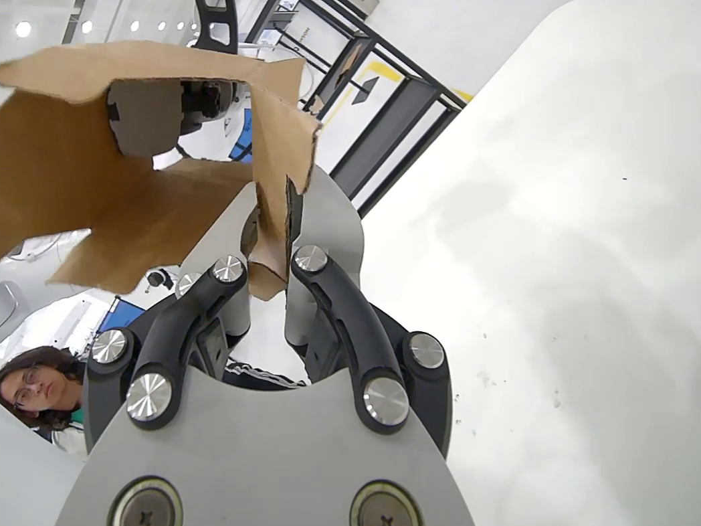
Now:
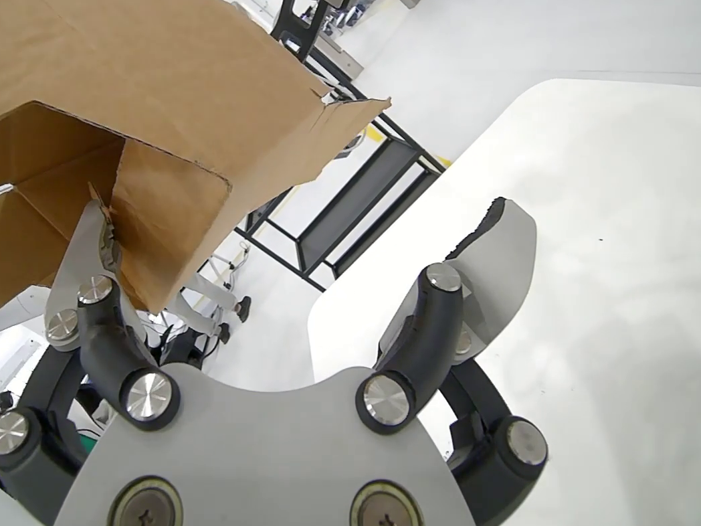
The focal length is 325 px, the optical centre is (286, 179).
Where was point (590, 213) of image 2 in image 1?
[615, 149]
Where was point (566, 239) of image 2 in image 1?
[587, 178]
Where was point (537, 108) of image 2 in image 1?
[562, 33]
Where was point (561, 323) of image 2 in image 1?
[578, 268]
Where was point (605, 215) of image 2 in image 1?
[632, 151]
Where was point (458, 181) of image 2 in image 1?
[475, 121]
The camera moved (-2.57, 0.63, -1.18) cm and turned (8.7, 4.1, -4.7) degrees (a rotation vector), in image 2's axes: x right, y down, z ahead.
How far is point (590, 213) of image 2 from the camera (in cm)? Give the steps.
Same point in image 1: (615, 149)
Lens distortion: too large to triangulate
Estimated depth ≈ 31.7 cm
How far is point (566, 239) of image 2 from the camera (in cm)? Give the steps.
Same point in image 1: (587, 178)
Lens distortion: too large to triangulate
Estimated depth ≈ 32.5 cm
